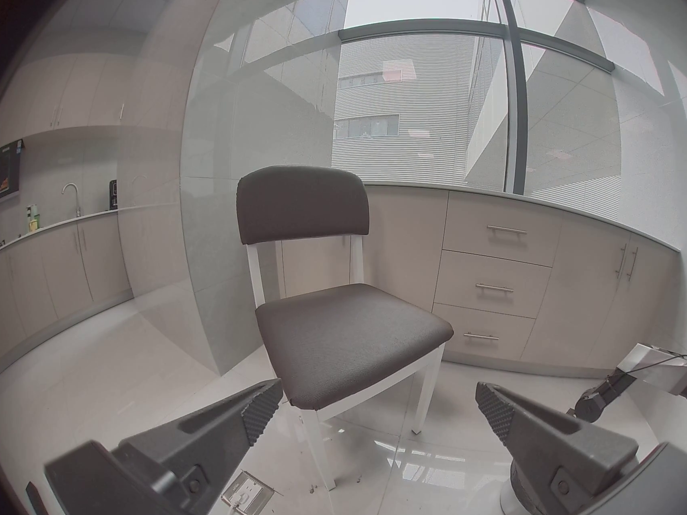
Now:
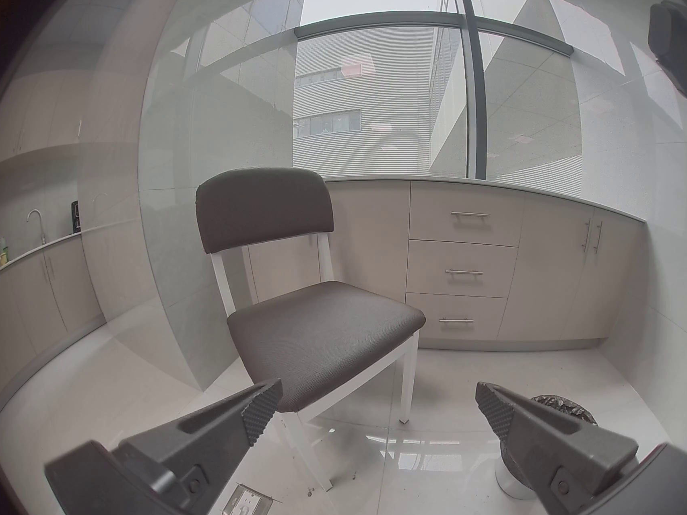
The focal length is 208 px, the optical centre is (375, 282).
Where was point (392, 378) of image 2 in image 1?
[409, 387]
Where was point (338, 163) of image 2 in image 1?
[375, 168]
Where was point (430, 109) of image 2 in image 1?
[470, 119]
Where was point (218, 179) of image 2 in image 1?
[260, 173]
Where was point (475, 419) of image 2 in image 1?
[488, 438]
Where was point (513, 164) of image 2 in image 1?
[550, 180]
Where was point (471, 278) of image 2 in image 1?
[500, 294]
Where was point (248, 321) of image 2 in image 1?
[275, 314]
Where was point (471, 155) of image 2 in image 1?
[509, 168]
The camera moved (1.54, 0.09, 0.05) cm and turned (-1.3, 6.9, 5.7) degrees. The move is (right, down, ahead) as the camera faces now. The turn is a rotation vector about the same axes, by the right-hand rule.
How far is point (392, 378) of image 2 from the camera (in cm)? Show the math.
Match in image 1: (409, 387)
Lens distortion: too large to triangulate
Depth by eye ≈ 84.9 cm
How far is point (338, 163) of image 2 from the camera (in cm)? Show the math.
Match in image 1: (375, 168)
Lens distortion: too large to triangulate
Depth by eye ≈ 123.3 cm
